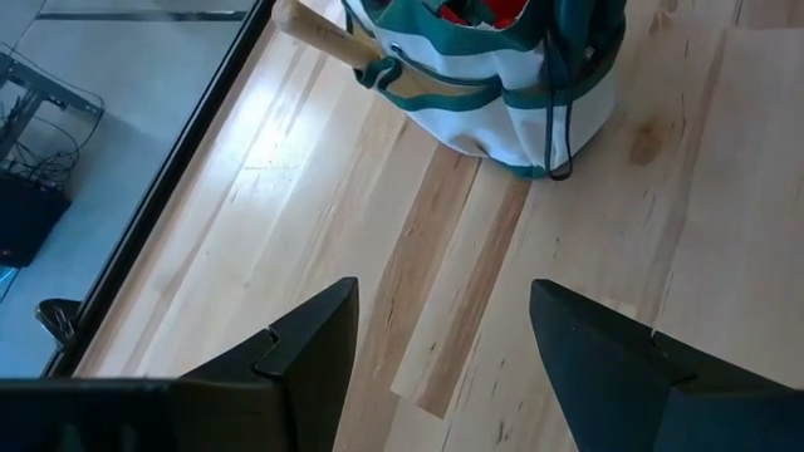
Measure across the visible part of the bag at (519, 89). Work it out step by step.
Physical size ≈ 14.3 cm
Edge pixels: (376, 89), (614, 89)
Size in pixels = 614 − 376 = 238 px
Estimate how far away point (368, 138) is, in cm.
39.1
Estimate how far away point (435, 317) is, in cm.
30.2
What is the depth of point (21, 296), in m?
2.219
